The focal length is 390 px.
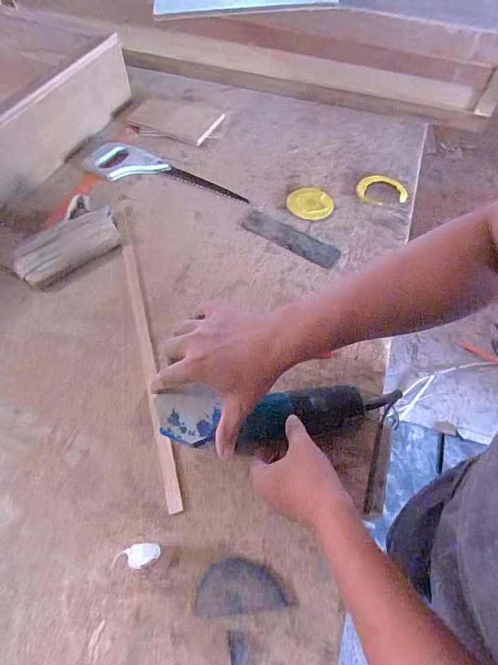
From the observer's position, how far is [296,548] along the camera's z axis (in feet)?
1.561

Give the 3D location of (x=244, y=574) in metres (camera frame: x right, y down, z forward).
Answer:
(-0.005, 0.276, 0.451)

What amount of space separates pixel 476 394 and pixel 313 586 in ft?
4.243

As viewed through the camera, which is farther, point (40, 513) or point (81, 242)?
point (81, 242)

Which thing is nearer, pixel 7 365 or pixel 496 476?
pixel 496 476

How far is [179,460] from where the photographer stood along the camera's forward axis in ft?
1.742

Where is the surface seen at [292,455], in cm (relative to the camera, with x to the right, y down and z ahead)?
(4.7, 13.3, 42.4)

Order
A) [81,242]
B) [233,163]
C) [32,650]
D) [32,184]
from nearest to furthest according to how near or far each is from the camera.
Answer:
[32,650] < [81,242] < [32,184] < [233,163]

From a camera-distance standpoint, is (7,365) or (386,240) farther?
(386,240)

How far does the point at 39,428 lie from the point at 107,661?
0.946ft

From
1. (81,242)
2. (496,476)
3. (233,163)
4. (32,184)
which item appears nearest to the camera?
(496,476)

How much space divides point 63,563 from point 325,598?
0.307 meters

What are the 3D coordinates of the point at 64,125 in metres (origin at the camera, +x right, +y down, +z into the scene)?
(-0.394, -0.443, 0.834)

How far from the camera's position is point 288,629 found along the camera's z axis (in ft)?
1.443

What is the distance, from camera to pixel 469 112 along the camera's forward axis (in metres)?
0.933

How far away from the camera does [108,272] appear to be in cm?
68.6

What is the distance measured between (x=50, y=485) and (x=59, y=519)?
0.045 m

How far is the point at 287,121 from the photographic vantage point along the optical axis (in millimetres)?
958

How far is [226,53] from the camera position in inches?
38.96

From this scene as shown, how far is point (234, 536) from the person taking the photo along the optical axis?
1.578 feet

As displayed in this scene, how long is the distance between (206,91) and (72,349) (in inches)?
31.38

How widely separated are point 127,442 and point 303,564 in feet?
0.900

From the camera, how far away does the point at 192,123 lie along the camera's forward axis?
3.078 feet
